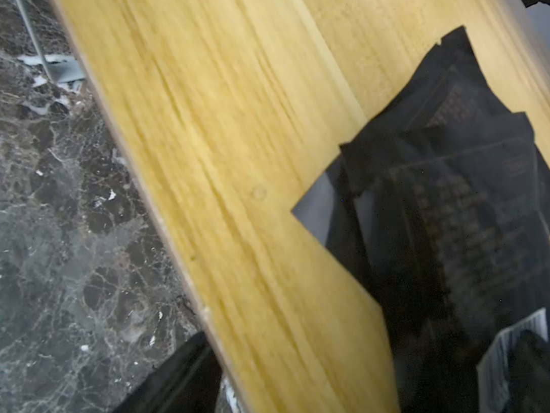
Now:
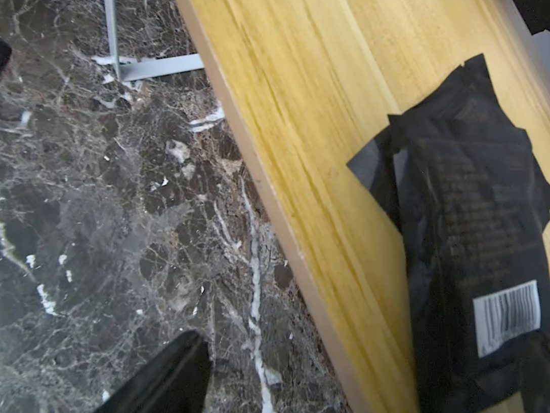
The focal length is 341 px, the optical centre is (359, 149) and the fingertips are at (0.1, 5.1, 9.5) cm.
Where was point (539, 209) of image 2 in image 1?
[546, 213]
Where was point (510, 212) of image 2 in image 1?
[516, 233]
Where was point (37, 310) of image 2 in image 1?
out of view
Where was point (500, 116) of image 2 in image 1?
[490, 101]
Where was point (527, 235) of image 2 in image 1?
[536, 256]
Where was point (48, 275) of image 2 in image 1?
out of view
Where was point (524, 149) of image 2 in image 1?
[526, 141]
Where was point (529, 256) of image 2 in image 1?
[537, 282]
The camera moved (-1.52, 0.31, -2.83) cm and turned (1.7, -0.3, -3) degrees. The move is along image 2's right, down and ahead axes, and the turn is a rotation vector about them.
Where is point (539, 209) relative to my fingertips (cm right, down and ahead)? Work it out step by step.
In image 1: (546, 213)
Lens distortion: small
With the camera's turn undone = (546, 213) rotated by (-1.7, 0.3, 3) degrees = (546, 234)
Shift in y = 234 - 209 = 25 px
Pixels from centre = 234 - 149 = 85 px
Depth = (focal length * move down - pixels from centre * move ahead) / shift = (341 * 0.31 - 85 * (-2.83)) / 25 = (105.71 - (-240.55)) / 25 = 346.26 / 25 = 13.9 cm
Right of the camera: about 7.3 cm
Down from the camera: about 2.3 cm
Offset = (right, down, depth) - fingertips = (7.3, 2.3, 13.9) - (0.1, 5.1, 9.5) = (7.2, -2.8, 4.4) cm
Would the fingertips close on that exact spot? no
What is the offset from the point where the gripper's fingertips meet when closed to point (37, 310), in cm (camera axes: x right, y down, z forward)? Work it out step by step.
In image 1: out of view, so can't triangulate
Depth by eye: about 17.8 cm
Right of the camera: about -16.9 cm
Down from the camera: about 7.9 cm
Offset = (right, down, depth) - fingertips = (-16.9, 7.9, 17.8) - (0.1, 5.1, 9.5) = (-17.0, 2.8, 8.3) cm
Would the fingertips close on that exact spot? no
